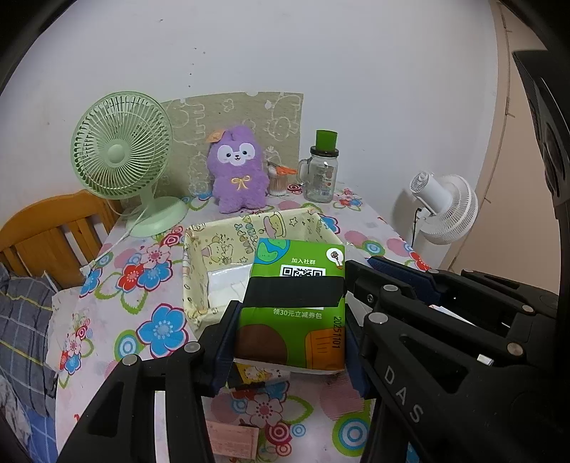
Q: After a left-right flip of the picture, where would the green fan near (121, 142) sit relative to the cartoon-print tissue pack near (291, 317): right or left?
A: right
Q: Suppose the image is a map with north at the bottom. Is the cartoon-print tissue pack north of the white fan near (448, 216)?
A: yes
Q: Would the white fan near (448, 216) need a longer hook than the cartoon-print tissue pack to pull it in to the camera?
A: yes
Q: If the cartoon-print tissue pack were picked up and set down right beside the white fan near (448, 216), would it have moved mostly toward the camera or away from the camera?
A: away from the camera
Q: If you sort the cartoon-print tissue pack and the white fan near (448, 216) by x ascending, which is at index 0, the white fan near (448, 216) or the cartoon-print tissue pack?
A: the cartoon-print tissue pack
Q: Would the white fan near (448, 216) have to move leftward in the picture to reach its centre?
A: yes
